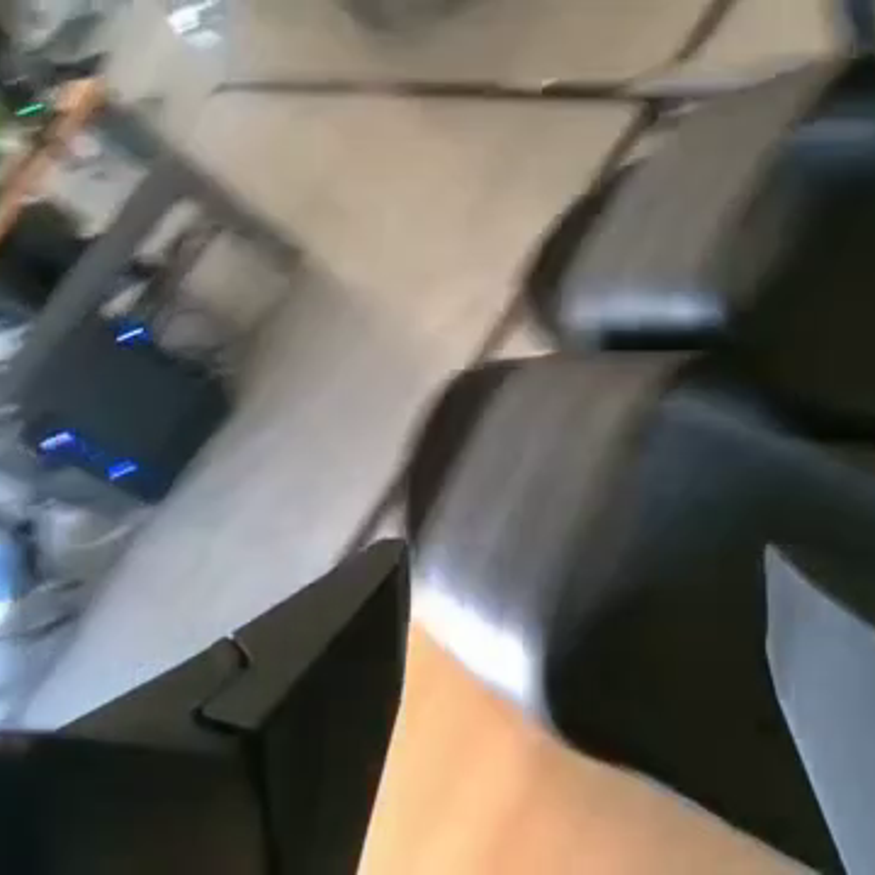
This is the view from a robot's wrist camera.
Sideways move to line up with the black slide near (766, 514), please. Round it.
2 inches to the right
